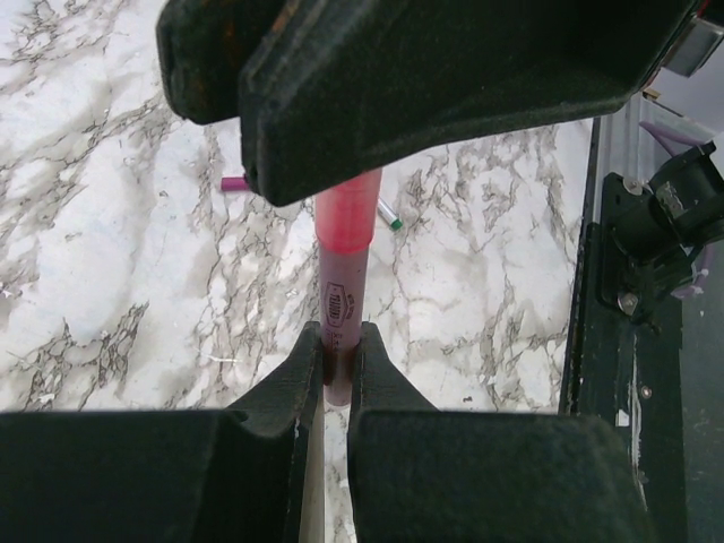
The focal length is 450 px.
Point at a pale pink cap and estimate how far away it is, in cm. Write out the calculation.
Pixel: (345, 214)
Edge pixels: (316, 210), (375, 210)
Span in pixels = 375 - 316 = 59 px
Real span ≈ 1.2 cm
Distance = focal length * real span / span in pixels = 450 * 1.2 / 59 = 9.2 cm
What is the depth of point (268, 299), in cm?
38.4
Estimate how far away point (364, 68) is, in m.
0.05
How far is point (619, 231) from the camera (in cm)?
51.6
